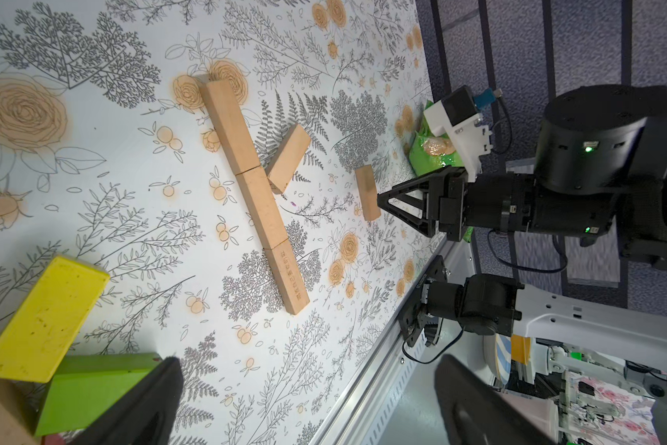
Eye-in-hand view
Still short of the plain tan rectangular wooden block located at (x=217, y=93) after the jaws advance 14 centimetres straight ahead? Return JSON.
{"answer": true}
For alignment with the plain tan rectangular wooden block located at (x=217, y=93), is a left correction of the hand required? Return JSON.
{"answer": true}
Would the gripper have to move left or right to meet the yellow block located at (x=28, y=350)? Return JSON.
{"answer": "left"}
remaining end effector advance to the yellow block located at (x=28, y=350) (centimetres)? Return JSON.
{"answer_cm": 3.0}
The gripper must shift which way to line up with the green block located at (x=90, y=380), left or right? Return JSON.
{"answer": "left"}
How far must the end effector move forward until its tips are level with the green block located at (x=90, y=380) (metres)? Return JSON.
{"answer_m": 0.034}
